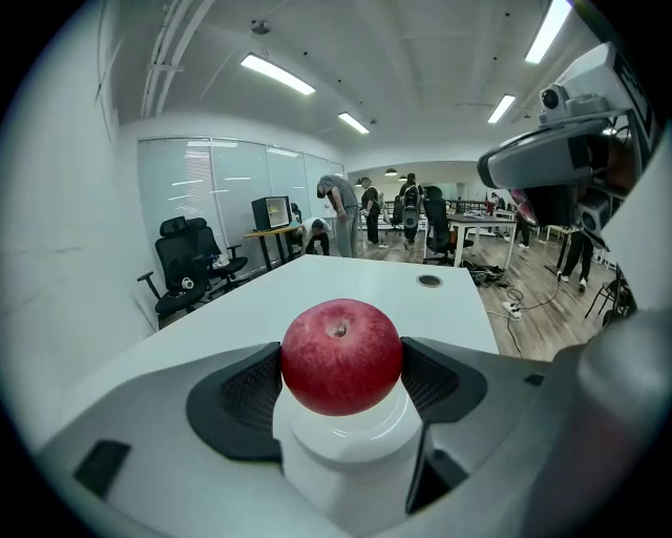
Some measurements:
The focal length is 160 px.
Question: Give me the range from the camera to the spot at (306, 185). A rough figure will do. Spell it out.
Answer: Three hundred forty-two centimetres

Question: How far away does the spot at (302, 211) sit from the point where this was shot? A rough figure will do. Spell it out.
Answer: Three hundred forty-seven centimetres

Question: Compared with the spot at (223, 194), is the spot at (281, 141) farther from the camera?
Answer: Yes

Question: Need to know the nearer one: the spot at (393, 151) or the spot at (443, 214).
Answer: The spot at (443, 214)

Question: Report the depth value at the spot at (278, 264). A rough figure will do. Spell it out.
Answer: Two hundred ninety-two centimetres

